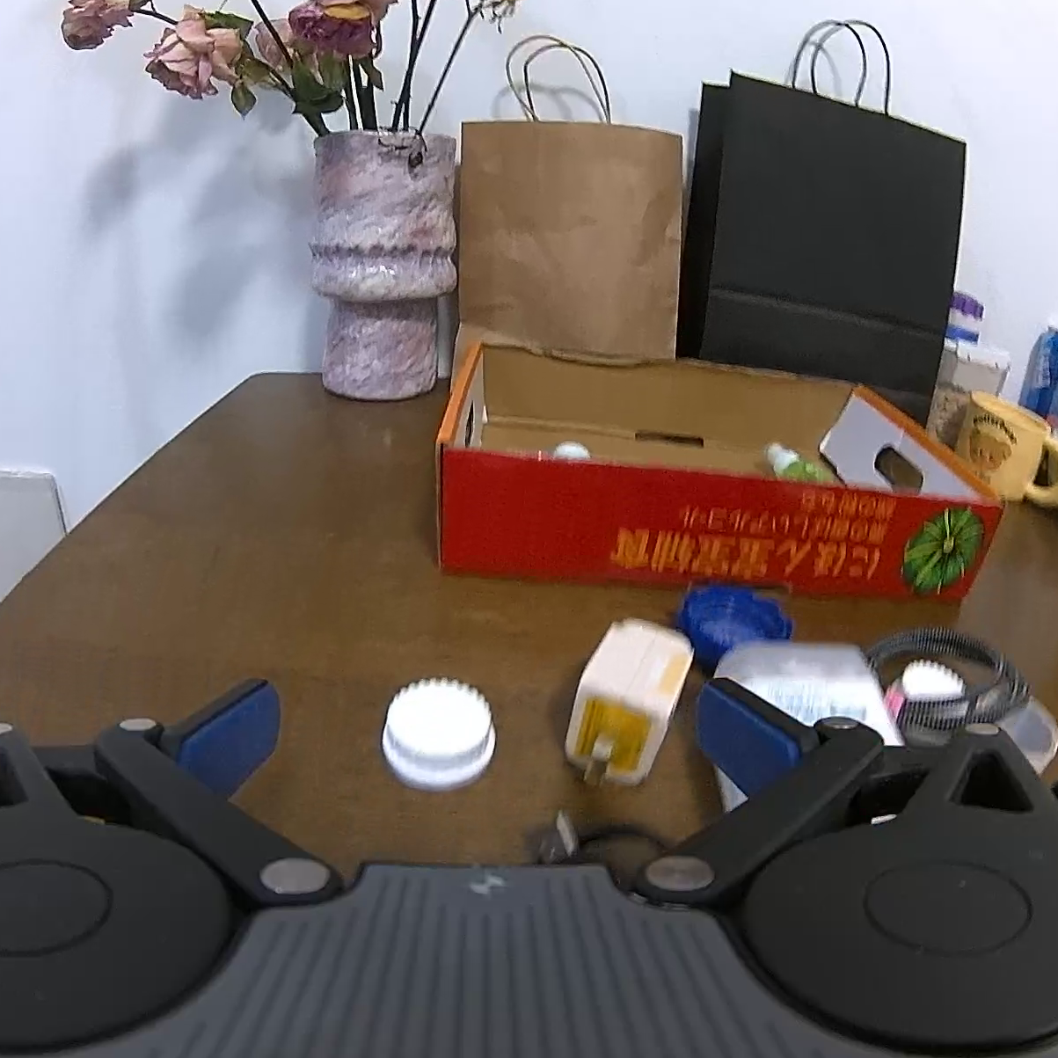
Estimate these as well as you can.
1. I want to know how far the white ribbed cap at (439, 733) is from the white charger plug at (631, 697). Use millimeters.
About 67 mm.
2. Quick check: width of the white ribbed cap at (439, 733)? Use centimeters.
About 4.1 cm.
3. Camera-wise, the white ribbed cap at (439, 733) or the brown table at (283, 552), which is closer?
The white ribbed cap.
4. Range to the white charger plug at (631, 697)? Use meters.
About 0.207 m.
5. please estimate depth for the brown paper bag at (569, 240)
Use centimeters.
About 54.7 cm.
